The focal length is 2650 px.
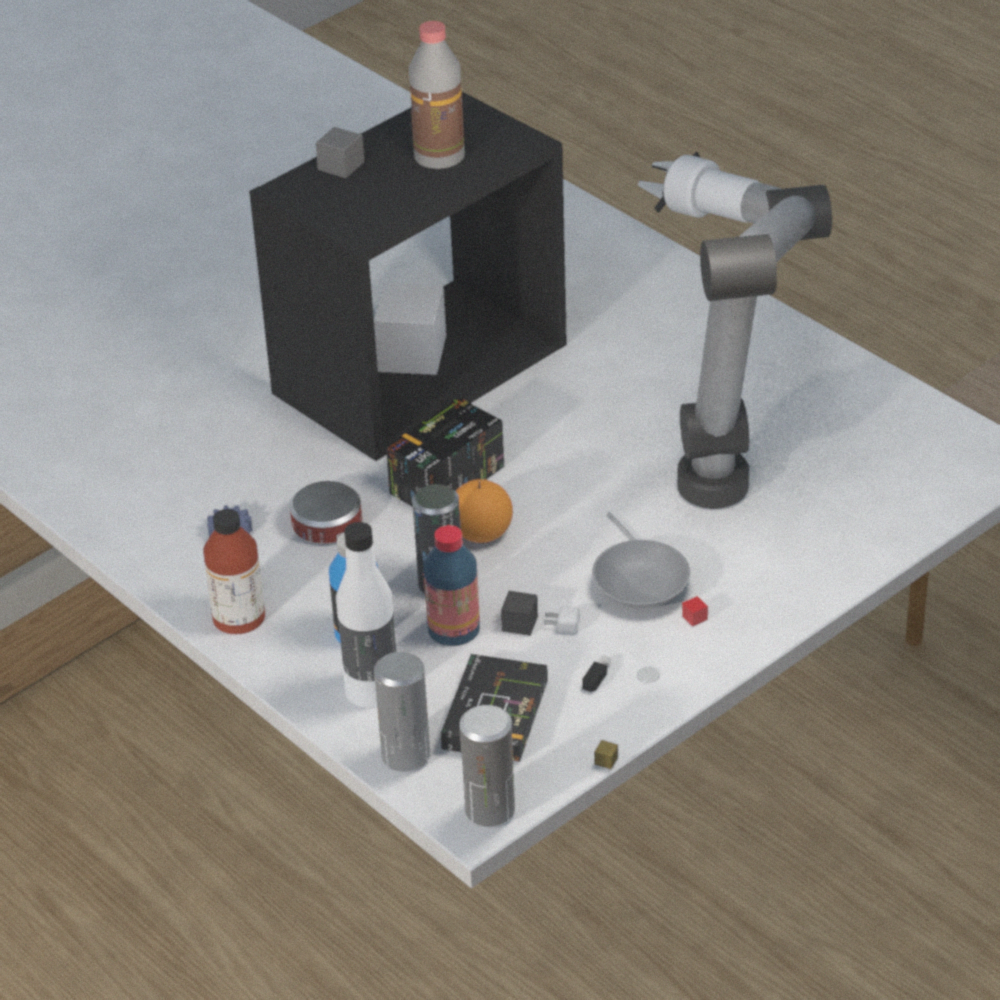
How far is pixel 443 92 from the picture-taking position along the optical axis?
123.42 inches

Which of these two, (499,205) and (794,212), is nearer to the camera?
(794,212)

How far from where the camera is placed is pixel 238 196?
3.727 meters

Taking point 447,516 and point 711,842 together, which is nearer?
point 447,516

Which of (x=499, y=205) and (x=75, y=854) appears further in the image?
(x=75, y=854)

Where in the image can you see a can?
[324,511]

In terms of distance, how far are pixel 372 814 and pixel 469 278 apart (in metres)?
0.930

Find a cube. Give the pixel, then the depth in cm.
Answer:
(606, 754), 282.7 cm

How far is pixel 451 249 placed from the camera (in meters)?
3.495

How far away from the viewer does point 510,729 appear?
8.883 feet

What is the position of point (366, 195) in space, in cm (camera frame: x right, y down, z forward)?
(-15.9, -36.3, 316.0)

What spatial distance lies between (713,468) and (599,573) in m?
0.205

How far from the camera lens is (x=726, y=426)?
3.092 m

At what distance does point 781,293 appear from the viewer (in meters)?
5.005

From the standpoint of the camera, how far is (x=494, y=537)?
3108mm

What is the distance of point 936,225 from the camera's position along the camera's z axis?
5.163 metres

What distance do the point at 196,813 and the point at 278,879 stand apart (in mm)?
192

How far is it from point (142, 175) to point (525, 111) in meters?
1.883

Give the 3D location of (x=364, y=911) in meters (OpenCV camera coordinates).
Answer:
(-0.197, 0.598, 3.851)
